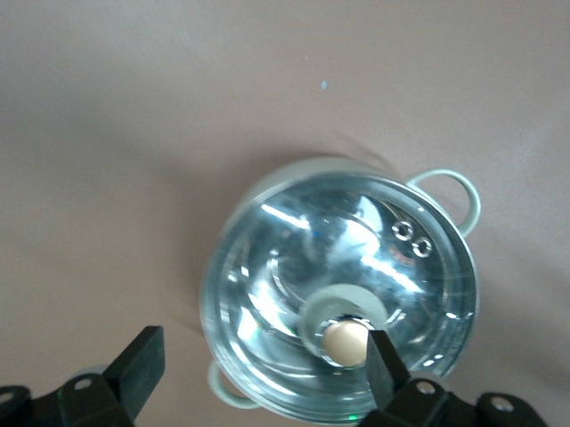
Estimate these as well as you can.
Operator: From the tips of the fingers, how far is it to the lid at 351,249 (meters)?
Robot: Around 0.243 meters
